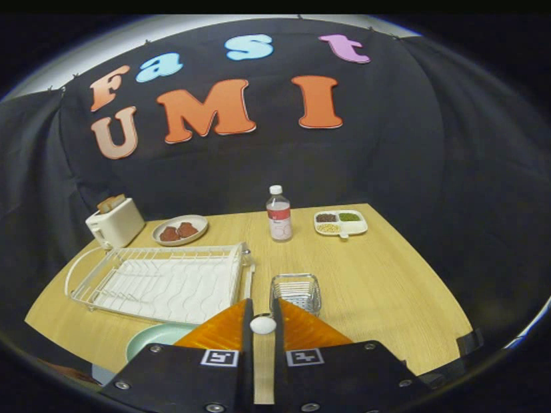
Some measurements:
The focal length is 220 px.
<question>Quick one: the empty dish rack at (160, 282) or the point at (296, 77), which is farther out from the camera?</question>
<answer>the point at (296, 77)</answer>
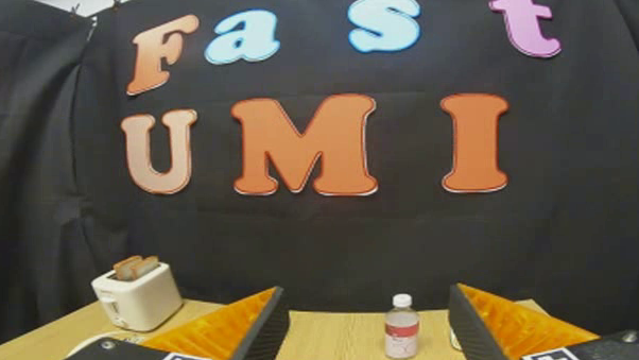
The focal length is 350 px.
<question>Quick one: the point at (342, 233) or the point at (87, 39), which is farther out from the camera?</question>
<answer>the point at (87, 39)</answer>
